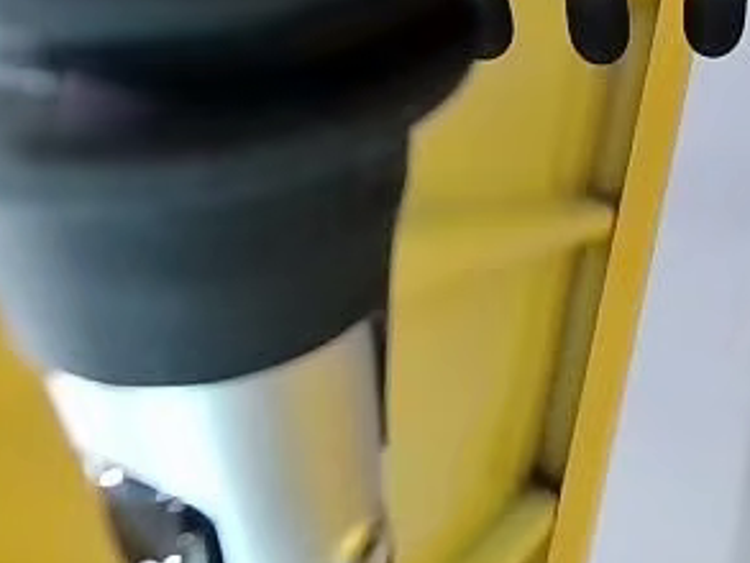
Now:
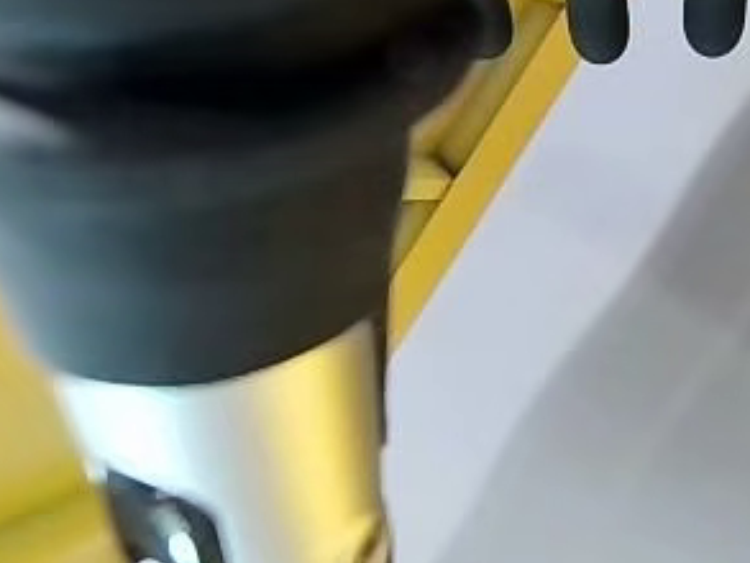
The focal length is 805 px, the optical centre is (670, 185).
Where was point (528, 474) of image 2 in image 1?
out of view
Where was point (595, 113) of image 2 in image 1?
[706, 106]
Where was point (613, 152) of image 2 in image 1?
[739, 137]
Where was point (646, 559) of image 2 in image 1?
out of view
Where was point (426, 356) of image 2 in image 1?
[630, 404]
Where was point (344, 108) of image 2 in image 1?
on the gripper
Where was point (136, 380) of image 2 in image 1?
on the gripper
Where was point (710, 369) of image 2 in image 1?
out of view
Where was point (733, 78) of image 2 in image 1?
out of view
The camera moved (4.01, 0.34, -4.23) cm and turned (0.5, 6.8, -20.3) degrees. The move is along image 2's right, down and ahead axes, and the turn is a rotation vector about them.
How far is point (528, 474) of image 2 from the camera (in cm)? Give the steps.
In image 1: out of view, so can't triangulate
Depth by eye ≈ 73.8 cm
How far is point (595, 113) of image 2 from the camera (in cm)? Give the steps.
In image 1: (706, 106)
Lens distortion: small
With the camera's turn undone = (706, 106) rotated by (-0.5, -6.8, 20.3) degrees = (636, 114)
Shift in x = 636 − 595 = 41 px
Pixels from centre = 636 − 670 = -34 px
Depth = (focal length × move right − pixels from centre × move ahead) ÷ shift = (805 × 4.01 − (-34) × (-4.23)) ÷ 41 = (3228.05 − 143.82) ÷ 41 = 3084.23 ÷ 41 = 75.2 cm
